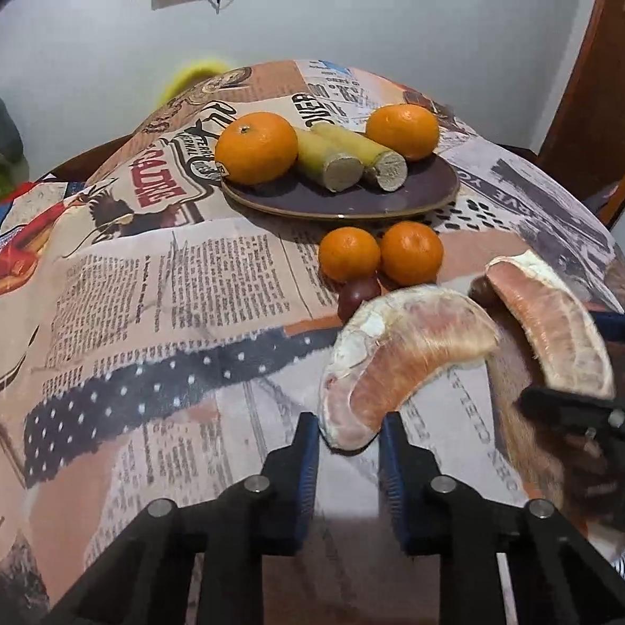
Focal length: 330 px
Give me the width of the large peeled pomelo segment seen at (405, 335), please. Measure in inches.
Around 1.7 inches, I'd say.
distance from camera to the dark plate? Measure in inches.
I'd estimate 9.5 inches.
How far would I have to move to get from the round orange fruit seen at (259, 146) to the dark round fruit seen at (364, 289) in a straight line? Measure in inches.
Straight line: 5.2 inches.
